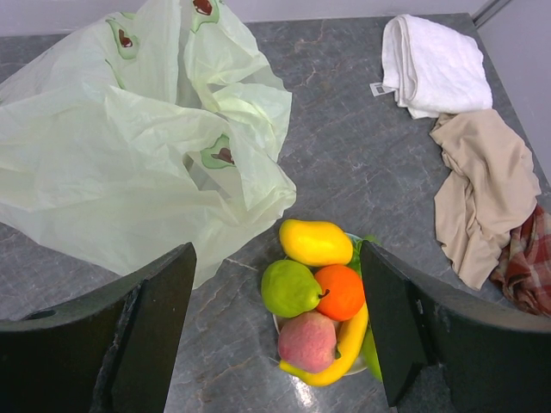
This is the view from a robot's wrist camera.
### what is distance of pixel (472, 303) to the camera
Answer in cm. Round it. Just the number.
9

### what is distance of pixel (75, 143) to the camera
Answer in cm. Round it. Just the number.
23

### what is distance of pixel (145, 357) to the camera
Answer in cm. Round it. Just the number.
9

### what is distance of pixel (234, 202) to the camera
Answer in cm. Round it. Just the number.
23

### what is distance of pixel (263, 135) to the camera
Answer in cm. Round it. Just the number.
42

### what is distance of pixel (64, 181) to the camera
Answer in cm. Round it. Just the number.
25

